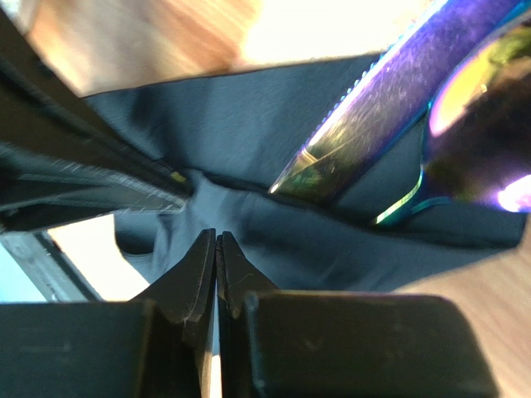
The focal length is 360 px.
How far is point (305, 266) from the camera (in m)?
0.141
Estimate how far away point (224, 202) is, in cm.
15.4
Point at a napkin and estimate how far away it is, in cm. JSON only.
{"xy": [248, 125], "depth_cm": 13.4}
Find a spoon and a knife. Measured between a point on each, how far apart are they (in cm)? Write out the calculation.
Spoon: at (505, 125), depth ≈ 8.1 cm
Knife: at (357, 125), depth ≈ 10.6 cm
Offset in the image plane ≈ 2.5 cm
Depth offset = 10.6 − 8.1 = 2.5 cm
Total distance = √(offset in the image plane² + depth offset²) = √(2.5² + 2.5²) = 3.5 cm
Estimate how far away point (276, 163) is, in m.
0.134
